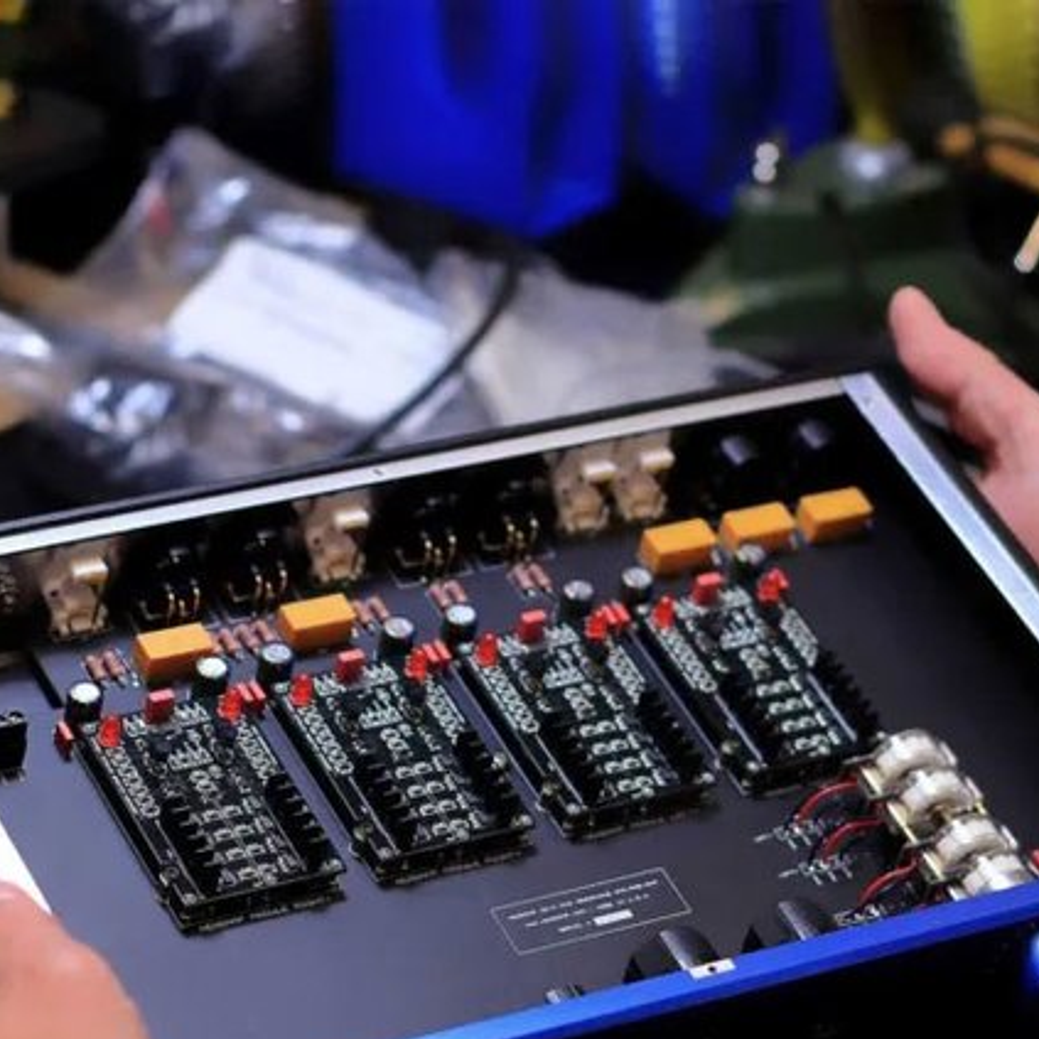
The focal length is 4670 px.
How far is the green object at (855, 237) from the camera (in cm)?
190.6
